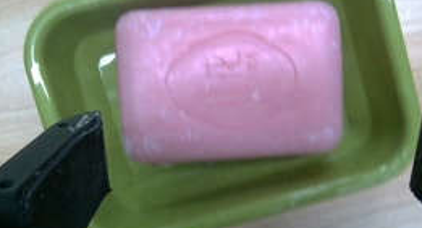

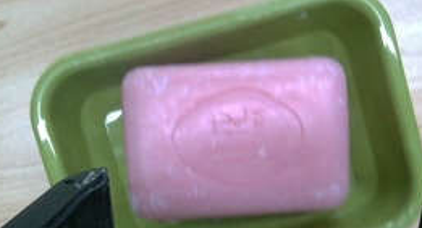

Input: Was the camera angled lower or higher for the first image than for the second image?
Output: lower
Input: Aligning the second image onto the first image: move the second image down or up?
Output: up
